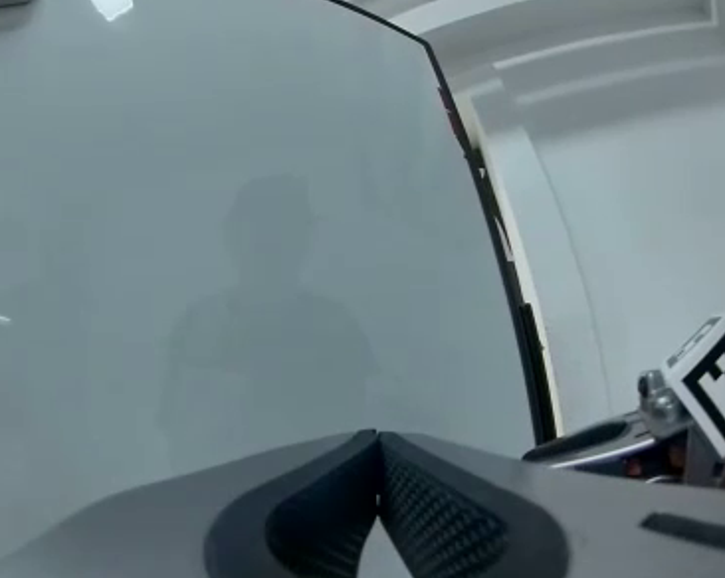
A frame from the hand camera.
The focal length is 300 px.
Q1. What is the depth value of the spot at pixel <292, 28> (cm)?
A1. Depth: 33.7 cm.

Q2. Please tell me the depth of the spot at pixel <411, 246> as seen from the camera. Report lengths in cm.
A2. About 31.9 cm from the camera.

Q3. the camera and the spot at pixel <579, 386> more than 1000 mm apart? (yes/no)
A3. No.

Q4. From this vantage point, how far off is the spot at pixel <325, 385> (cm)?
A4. That's 23.3 cm.

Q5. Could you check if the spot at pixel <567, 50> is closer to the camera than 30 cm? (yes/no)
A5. No.

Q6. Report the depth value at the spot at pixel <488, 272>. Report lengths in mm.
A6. Approximately 372 mm.

